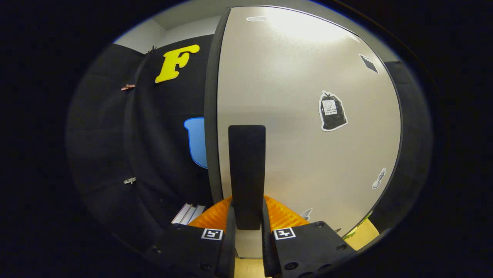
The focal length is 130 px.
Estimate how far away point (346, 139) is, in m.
0.123
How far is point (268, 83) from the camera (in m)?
0.114
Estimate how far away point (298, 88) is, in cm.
11.4
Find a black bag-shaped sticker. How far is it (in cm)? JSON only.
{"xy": [331, 109], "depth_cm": 12.0}
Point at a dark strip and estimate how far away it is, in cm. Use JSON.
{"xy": [245, 135], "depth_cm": 9.1}
